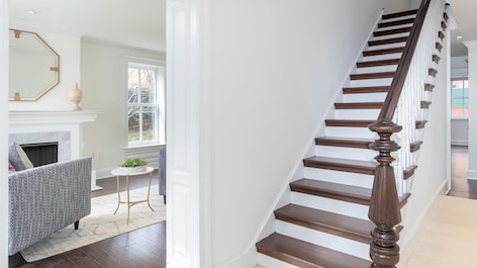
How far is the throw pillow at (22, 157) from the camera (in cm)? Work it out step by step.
Opposite edges: (13, 142), (29, 169)
Actual span ≈ 33.1 cm
Span in pixels = √((29 − 13)² + (169 − 142)²) = 31 px
Focal length ≈ 310 px
Distance from the camera = focal length × actual span / span in pixels = 310 × 33.1 / 31 = 331.0 cm
